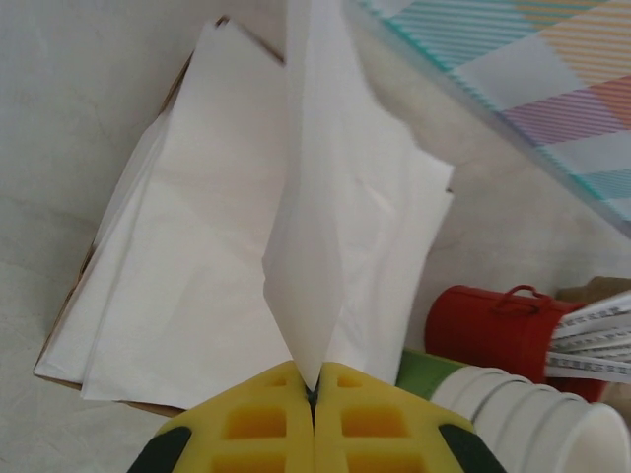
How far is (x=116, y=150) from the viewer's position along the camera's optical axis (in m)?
0.238

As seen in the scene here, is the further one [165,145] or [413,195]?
[413,195]

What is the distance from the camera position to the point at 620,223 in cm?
58.7

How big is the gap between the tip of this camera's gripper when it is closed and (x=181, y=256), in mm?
129

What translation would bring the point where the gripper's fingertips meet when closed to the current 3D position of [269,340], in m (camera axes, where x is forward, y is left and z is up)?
(0.133, 0.024, -0.025)

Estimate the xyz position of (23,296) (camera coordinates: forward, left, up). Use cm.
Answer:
(21.7, 16.3, -3.3)

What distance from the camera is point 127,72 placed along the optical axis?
23.9cm

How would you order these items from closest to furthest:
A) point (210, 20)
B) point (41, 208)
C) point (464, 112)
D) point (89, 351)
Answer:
point (89, 351)
point (41, 208)
point (210, 20)
point (464, 112)

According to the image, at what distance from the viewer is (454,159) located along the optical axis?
0.385m

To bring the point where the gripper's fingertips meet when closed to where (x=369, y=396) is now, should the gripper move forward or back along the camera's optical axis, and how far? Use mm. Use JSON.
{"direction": "back", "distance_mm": 21}

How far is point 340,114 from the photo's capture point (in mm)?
244

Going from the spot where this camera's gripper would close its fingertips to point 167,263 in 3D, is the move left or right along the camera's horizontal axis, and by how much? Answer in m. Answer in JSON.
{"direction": "left", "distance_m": 0.074}

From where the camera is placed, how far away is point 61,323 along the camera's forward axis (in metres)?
0.178

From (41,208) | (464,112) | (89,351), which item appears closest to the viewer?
(89,351)

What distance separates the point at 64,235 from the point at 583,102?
0.463m

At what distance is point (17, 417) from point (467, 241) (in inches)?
15.33

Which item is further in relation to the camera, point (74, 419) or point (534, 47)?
point (534, 47)

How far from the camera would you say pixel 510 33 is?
0.326 meters

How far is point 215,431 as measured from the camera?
0.204 ft

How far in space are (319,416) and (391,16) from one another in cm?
37.2

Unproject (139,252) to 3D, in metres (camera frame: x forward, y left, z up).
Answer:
(0.190, 0.084, -0.007)

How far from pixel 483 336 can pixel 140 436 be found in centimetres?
26.9

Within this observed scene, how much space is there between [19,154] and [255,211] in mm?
136

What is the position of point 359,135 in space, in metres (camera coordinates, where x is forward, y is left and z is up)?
(0.249, -0.032, 0.066)

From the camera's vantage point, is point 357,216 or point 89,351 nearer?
point 89,351

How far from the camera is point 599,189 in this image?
1.754 ft

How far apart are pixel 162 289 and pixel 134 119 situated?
0.116 metres
